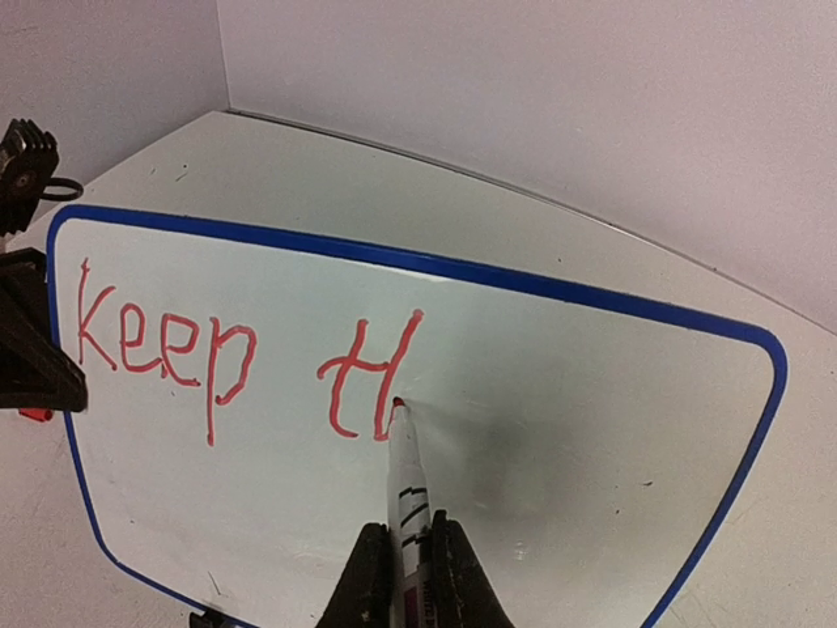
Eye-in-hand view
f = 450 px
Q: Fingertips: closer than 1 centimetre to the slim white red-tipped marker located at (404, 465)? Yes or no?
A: no
